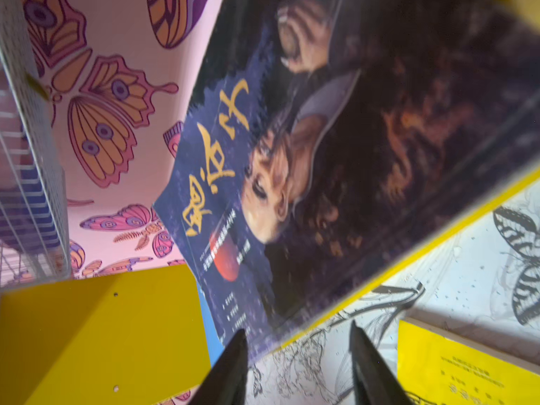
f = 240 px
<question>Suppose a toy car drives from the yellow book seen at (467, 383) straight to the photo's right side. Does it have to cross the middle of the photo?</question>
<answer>No</answer>
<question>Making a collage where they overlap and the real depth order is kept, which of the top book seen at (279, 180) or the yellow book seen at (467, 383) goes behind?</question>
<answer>The yellow book</answer>
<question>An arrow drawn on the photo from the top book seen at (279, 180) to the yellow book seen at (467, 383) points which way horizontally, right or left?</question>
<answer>Right</answer>
